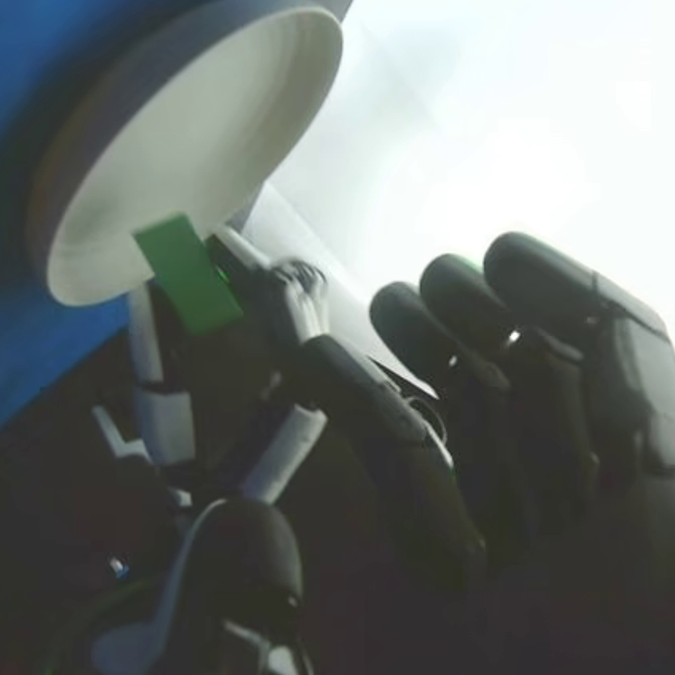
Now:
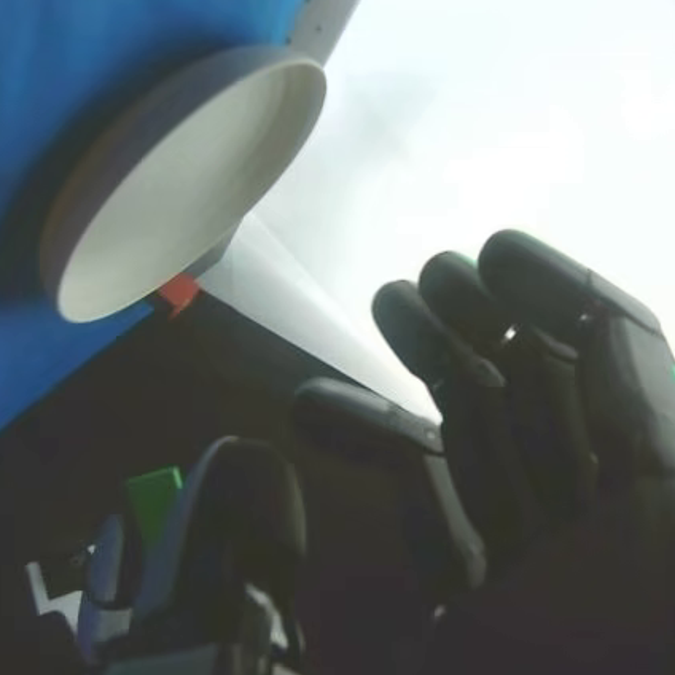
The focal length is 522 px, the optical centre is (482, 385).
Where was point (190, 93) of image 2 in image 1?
[181, 46]
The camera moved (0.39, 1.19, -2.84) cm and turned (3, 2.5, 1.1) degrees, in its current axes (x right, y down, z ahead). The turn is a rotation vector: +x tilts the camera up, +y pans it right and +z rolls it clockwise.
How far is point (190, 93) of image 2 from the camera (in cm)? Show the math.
Same point in image 1: (181, 46)
Lens distortion: small
With the camera's turn undone = (181, 46) rotated by (-3, -2.5, -1.1) degrees = (154, 81)
Parallax in x = 154 − 190 = -36 px
Pixels from centre = 154 − 482 = -328 px
Depth = (focal length × move right − pixels from centre × move ahead) / parallax = (522 × 0.39 − (-328) × (-2.84)) / (-36) = (203.58 − 931.52) / (-36) = -727.94 / (-36) = 20.2 cm
